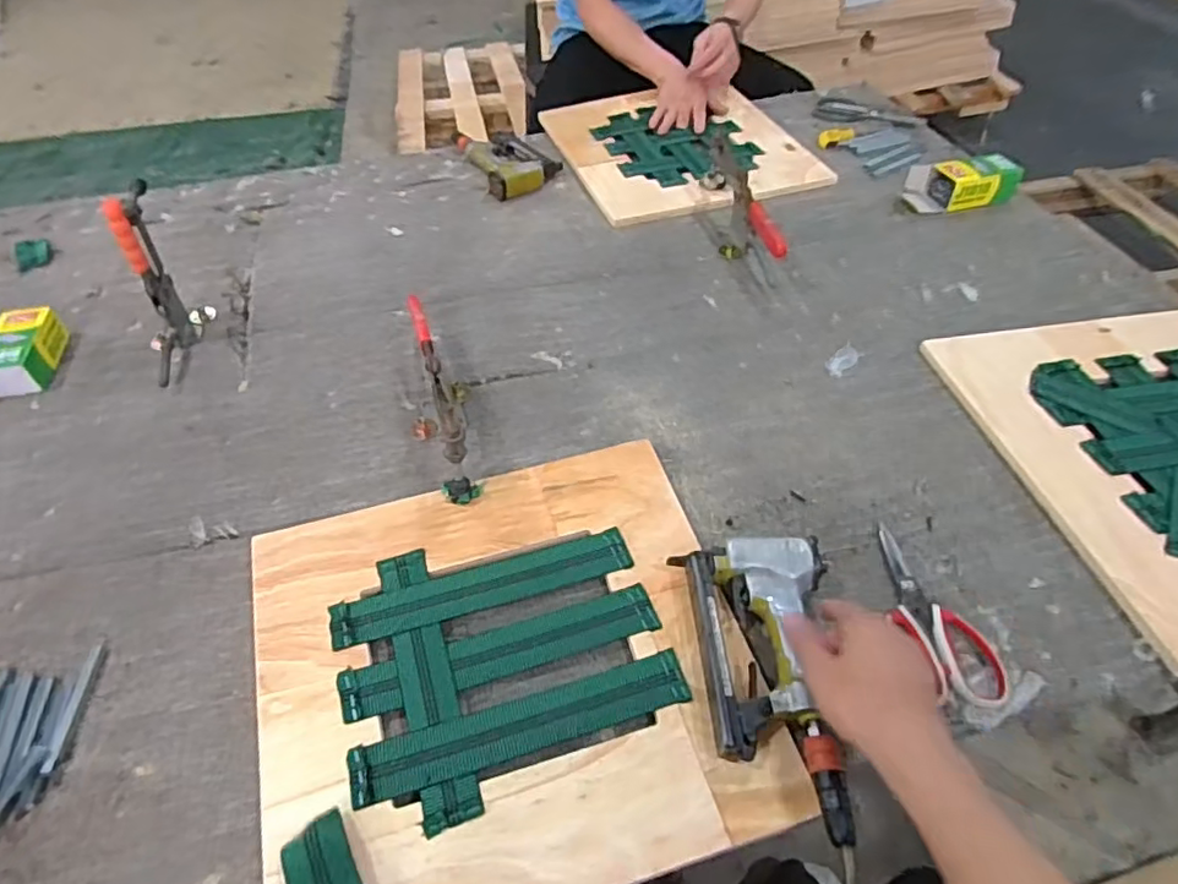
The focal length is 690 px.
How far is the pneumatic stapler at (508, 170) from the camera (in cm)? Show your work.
Endpoints: (455, 134), (543, 185)
Physical size ≈ 18.5 cm
Apparent size = sqrt((543 - 455)^2 + (185 - 134)^2) = 102 px
Distance = focal length * physical size / apparent size = 690 * 18.5 / 102 = 125.1 cm
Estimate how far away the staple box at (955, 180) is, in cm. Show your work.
Endpoints: (902, 192), (1023, 177)
Physical size ≈ 19.7 cm
Apparent size = sqrt((1023 - 902)^2 + (192 - 177)^2) = 122 px
Distance = focal length * physical size / apparent size = 690 * 19.7 / 122 = 111.4 cm
